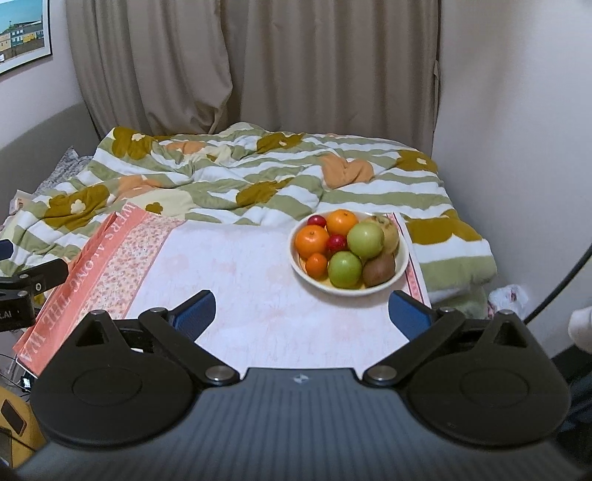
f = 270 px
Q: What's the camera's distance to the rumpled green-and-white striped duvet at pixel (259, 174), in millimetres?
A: 1068
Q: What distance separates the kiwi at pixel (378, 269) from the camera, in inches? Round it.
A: 15
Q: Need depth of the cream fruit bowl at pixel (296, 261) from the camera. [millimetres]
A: 437
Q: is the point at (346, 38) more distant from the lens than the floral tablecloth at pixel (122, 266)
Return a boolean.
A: True
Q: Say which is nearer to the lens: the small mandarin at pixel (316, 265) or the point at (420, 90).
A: small mandarin at pixel (316, 265)
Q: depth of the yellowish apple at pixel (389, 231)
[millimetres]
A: 424
